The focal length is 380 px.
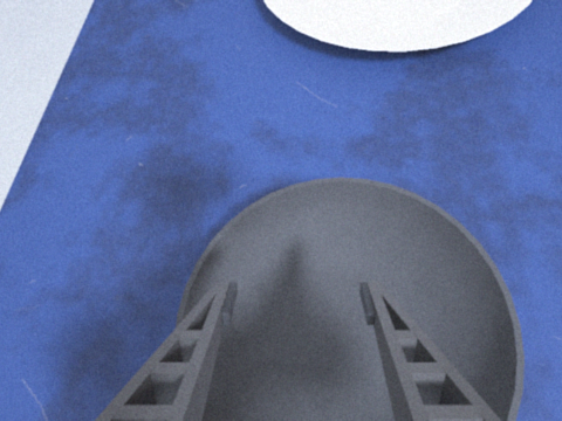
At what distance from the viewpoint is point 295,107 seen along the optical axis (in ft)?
0.984

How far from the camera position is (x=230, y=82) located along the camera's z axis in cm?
32.3

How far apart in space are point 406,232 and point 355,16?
223mm

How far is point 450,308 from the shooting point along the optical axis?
0.197 meters

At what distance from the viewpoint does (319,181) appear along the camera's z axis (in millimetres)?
216

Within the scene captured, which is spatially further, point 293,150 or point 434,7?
point 434,7

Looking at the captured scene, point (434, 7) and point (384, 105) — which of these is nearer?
point (384, 105)

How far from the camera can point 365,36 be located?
309 millimetres

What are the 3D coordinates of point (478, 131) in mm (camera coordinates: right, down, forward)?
(142, -57, 264)

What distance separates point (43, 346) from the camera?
23.6 centimetres

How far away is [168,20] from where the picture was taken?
1.237 ft

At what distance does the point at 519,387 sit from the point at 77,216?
0.284 meters

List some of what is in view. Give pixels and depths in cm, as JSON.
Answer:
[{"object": "bowl", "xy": [316, 309], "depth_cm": 21.8}]

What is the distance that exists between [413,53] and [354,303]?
0.219m

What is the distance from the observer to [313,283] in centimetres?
22.5

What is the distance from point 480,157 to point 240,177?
0.554 ft

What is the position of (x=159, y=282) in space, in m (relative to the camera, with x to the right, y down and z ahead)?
(-0.077, 0.046, 0.245)

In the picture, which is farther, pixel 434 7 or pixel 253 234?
pixel 434 7
